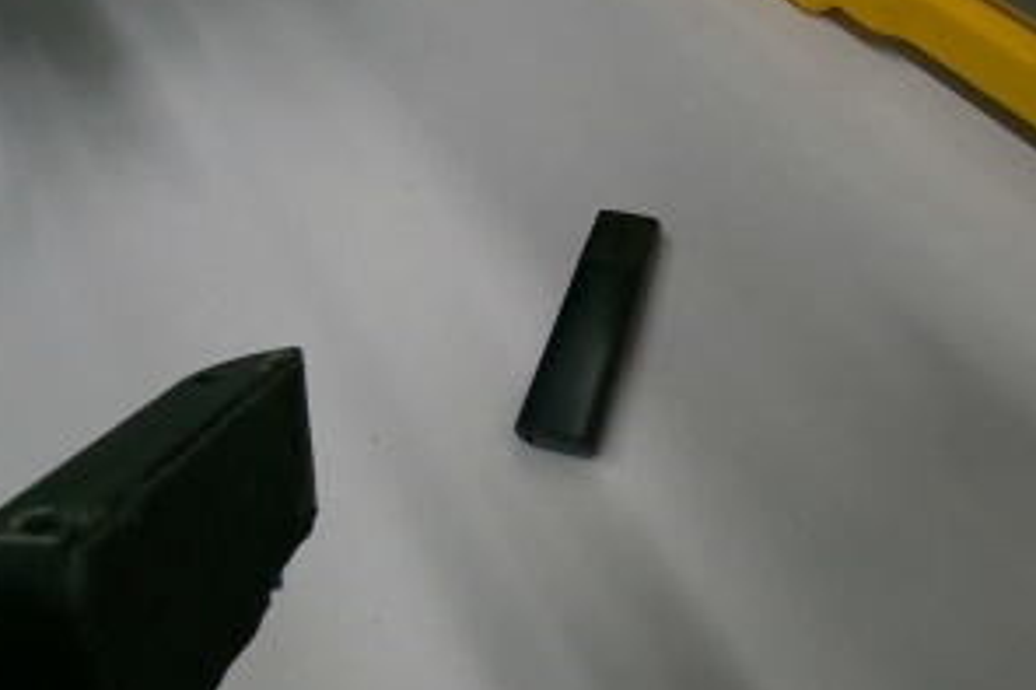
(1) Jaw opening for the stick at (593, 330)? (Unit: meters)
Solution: Around 0.017 meters.
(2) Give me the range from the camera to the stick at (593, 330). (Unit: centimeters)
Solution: Around 17.0 centimeters.
